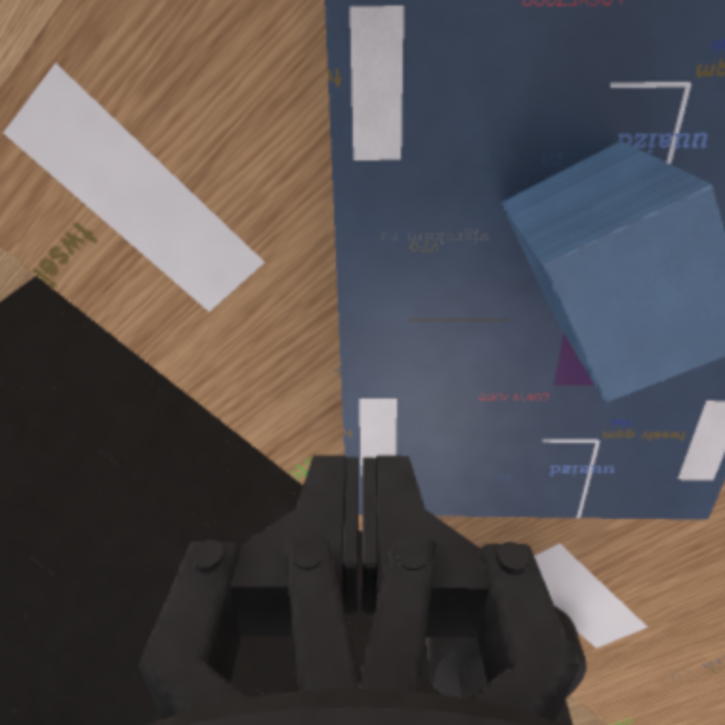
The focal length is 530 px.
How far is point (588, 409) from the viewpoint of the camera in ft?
0.663

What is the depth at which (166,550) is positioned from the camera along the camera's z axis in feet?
2.001

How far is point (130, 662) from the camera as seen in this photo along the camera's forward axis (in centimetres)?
52.0

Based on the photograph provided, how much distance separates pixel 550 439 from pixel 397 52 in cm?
15.1

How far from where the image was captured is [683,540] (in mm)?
284

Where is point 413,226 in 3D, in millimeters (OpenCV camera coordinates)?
(16, -44, 164)

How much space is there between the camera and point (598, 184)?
0.439ft

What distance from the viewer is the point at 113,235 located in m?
0.200

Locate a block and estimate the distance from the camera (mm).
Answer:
(632,268), 118 mm

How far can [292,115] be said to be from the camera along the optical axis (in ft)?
0.567

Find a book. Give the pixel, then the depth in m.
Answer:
(559, 60), 0.136 m

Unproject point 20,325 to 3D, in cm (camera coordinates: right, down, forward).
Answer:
(-39.5, -4.7, 61.2)

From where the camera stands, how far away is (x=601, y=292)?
0.398ft

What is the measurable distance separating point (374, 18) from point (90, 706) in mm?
560
